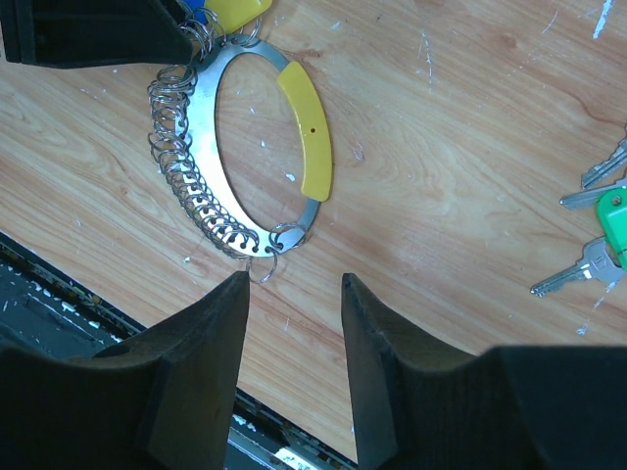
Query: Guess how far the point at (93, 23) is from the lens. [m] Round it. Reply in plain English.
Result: Relative to the camera, the point at (93, 23) sits at a depth of 0.17 m.
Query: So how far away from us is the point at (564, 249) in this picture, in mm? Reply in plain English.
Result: The z-distance from the camera to the point at (564, 249) is 210 mm.
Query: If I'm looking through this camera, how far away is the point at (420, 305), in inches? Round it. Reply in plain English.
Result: The z-distance from the camera to the point at (420, 305) is 9 in.
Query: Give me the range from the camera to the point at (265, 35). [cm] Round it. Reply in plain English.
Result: The depth of the point at (265, 35) is 22 cm.
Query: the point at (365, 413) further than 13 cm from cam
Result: No
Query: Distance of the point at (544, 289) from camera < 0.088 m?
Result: No
